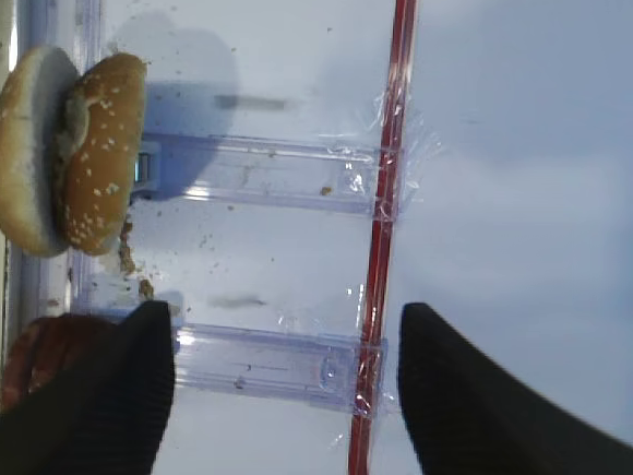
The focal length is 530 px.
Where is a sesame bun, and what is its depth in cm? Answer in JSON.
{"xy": [27, 115], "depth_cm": 19.2}
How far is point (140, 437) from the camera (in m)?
0.10
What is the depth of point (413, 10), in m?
0.27
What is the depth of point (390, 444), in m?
0.30
